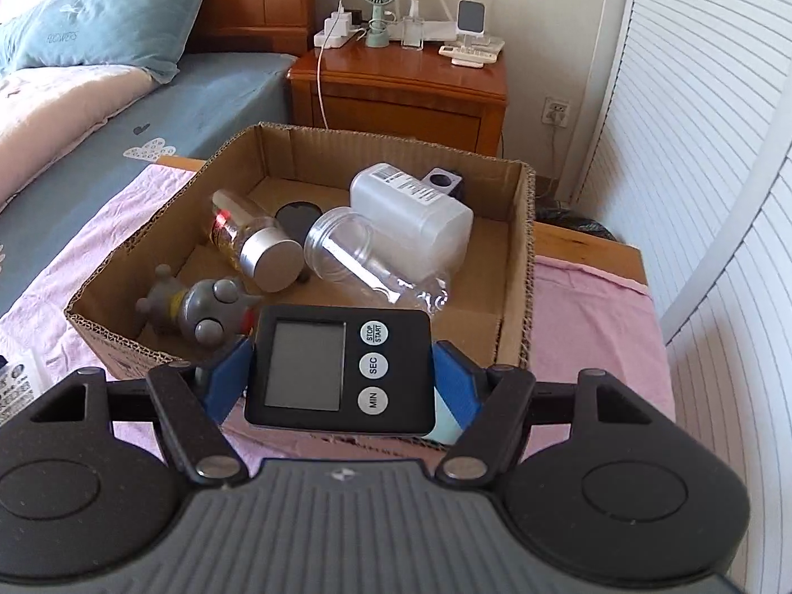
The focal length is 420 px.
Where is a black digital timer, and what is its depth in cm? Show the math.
Position in the image: (330, 369)
Edge pixels: (250, 365), (434, 374)
Span in pixels = √((434 - 250)² + (374 - 365)²) = 184 px
True span ≈ 5.4 cm
Distance from the camera = focal length × true span / span in pixels = 420 × 5.4 / 184 = 12.3 cm
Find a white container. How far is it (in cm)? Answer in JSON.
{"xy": [423, 225], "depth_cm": 26.1}
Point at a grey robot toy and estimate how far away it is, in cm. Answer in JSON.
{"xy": [211, 311], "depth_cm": 24.1}
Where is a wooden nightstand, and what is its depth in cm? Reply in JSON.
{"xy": [395, 91], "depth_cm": 81.8}
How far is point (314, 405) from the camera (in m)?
0.111
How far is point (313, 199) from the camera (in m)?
0.384
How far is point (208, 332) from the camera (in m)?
0.235
